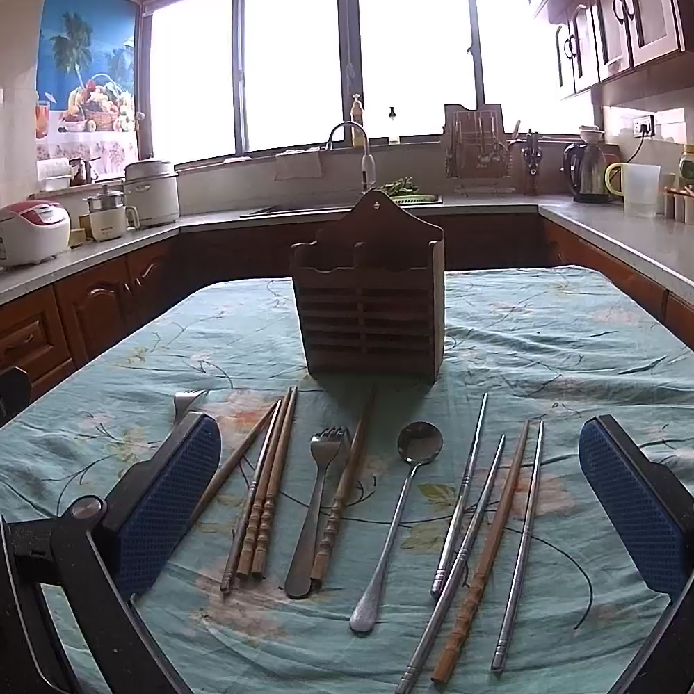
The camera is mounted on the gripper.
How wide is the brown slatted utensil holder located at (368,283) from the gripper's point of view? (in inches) 5.9 inches
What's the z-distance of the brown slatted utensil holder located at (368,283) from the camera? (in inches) 16.0 inches
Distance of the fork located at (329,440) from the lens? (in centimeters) 31.6 centimeters
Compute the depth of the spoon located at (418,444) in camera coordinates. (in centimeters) 30.9 centimeters
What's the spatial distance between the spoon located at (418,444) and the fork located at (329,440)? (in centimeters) 6.9 centimeters
